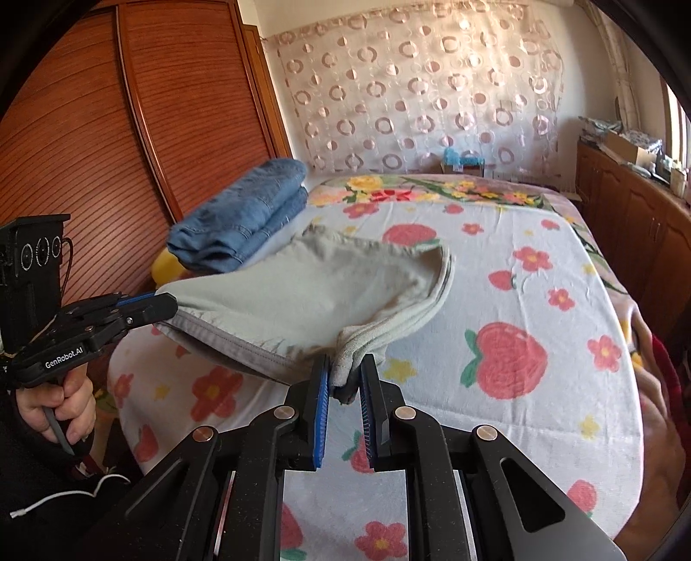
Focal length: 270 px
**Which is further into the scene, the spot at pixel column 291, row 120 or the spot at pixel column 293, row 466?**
The spot at pixel column 291, row 120

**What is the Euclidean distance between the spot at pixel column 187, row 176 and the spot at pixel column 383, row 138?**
154.3cm

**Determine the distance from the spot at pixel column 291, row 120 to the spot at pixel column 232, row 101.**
119.3cm

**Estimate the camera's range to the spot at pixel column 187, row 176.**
84.4cm

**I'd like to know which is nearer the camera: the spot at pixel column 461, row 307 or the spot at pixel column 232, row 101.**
The spot at pixel column 461, row 307

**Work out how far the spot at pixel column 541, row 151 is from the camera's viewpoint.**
140.9cm

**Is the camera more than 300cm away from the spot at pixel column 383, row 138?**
No

